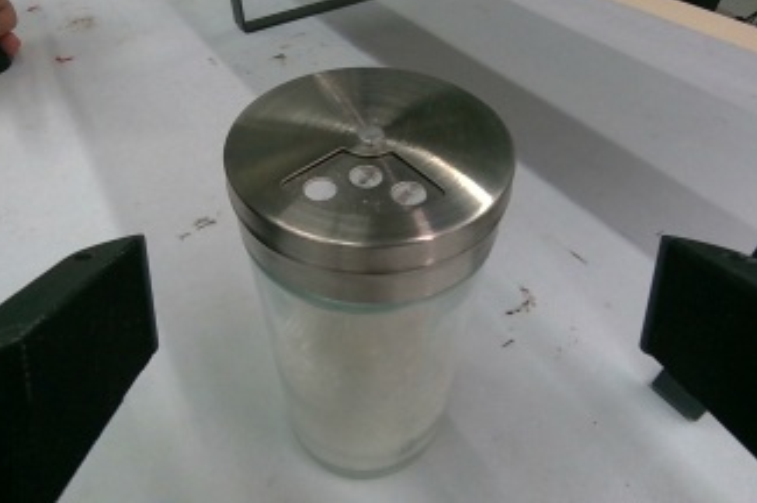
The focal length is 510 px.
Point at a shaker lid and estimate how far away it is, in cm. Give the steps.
Location: (371, 161)
Edge pixels: (227, 171), (513, 171)
Apparent span = 513 − 227 = 286 px
Real span ≈ 4.5 cm
Distance from the camera = focal length × real span ÷ apparent span = 510 × 4.5 ÷ 286 = 8.0 cm
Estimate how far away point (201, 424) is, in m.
0.154
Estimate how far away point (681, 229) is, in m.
0.208
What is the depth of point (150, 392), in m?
0.161
